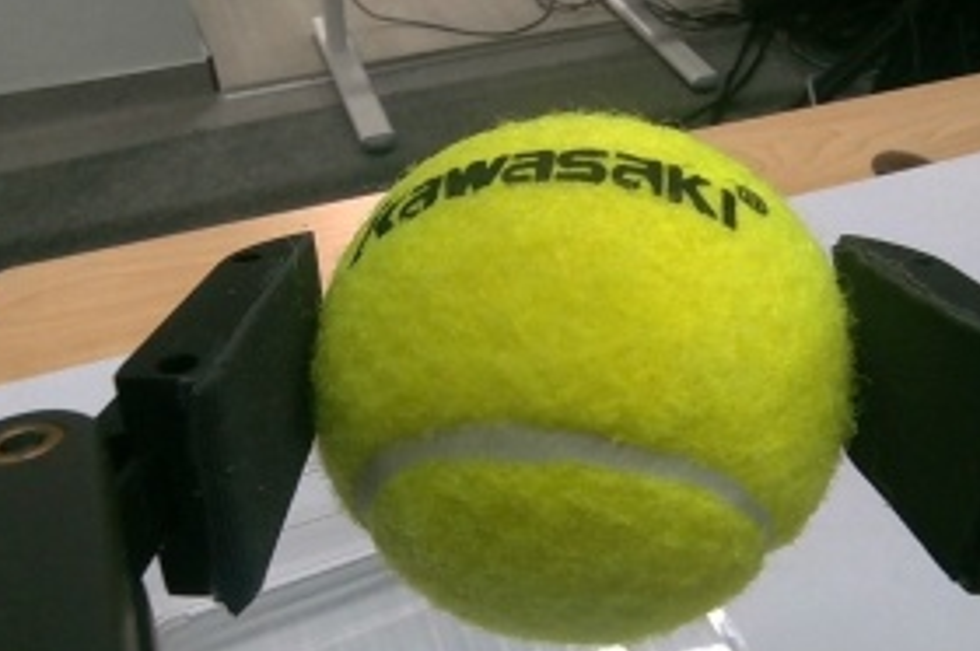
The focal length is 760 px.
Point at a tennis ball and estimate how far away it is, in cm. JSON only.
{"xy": [582, 344], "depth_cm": 7.9}
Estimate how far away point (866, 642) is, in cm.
26.7
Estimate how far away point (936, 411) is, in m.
0.087
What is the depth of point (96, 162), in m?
1.494
